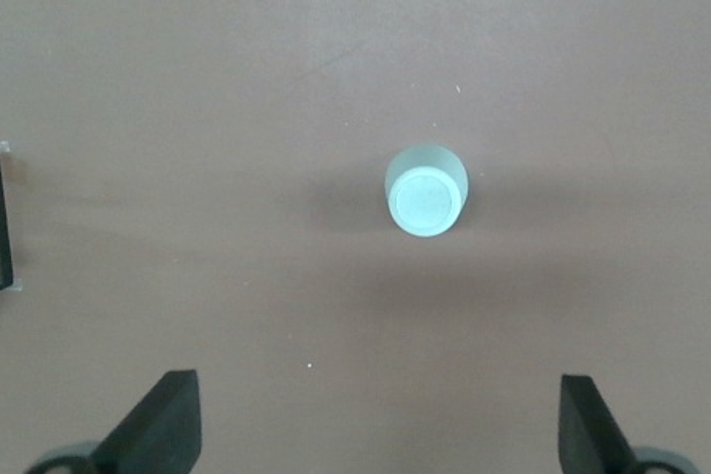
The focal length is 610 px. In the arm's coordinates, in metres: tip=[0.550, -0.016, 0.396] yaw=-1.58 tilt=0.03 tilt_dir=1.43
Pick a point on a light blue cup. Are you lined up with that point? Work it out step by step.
Light blue cup: at (427, 176)
Spot straight below the gripper: (418, 198)
Offset right in the picture ≈ 0.008 m
Offset up in the picture ≈ 0.018 m
Picture right, in the arm's axes = (cos(yaw), sin(yaw)) = (cos(-1.58), sin(-1.58)) = (-0.009, -1.000)
Picture up, in the arm's axes = (-sin(yaw), cos(yaw)) = (1.000, -0.009)
Move = offset right * picture right + offset up * picture up = 0.008 * (-0.009, -1.000) + 0.018 * (1.000, -0.009) = (0.018, -0.008) m
Goal = tip + move = (0.550, -0.016) + (0.018, -0.008) = (0.568, -0.024) m
Distance to move = sqrt(0.018^2 + (-0.008)^2) = 0.01970 m
Lined up (within 0.02 m)? 0.01970 < 0.02, so yes
